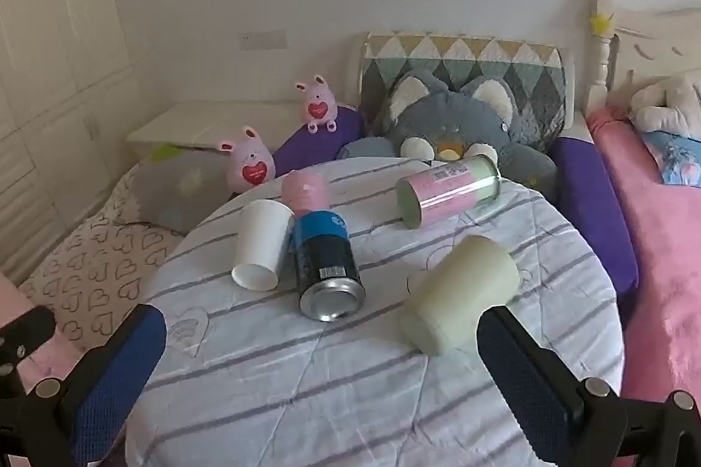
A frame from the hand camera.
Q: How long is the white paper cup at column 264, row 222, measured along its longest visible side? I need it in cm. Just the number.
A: 10.5
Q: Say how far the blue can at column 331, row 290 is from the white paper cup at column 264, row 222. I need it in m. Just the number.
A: 0.122
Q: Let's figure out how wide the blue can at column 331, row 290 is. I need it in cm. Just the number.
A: 5.8
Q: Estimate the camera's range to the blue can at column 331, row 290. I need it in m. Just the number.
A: 0.338
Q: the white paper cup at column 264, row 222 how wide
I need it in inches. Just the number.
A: 2.2
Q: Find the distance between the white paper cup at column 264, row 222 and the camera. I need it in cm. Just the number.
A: 41.5
